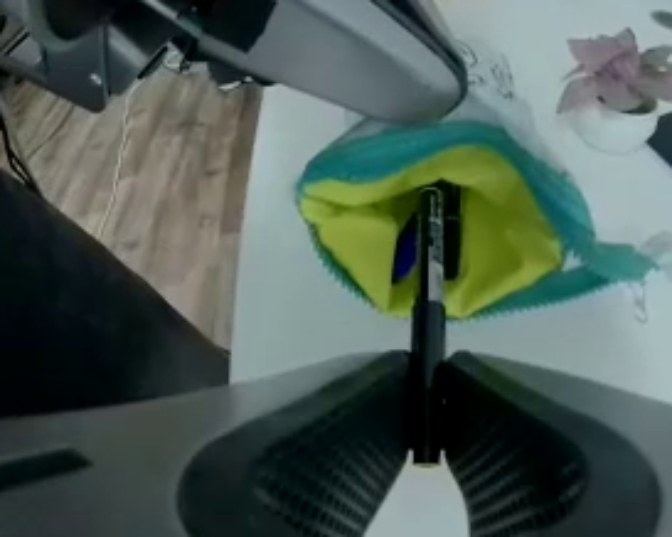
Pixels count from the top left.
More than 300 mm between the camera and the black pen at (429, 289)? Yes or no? No.
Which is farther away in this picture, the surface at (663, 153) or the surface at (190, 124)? The surface at (190, 124).
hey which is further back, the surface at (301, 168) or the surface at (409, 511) The surface at (301, 168).
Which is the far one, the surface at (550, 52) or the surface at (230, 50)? The surface at (550, 52).
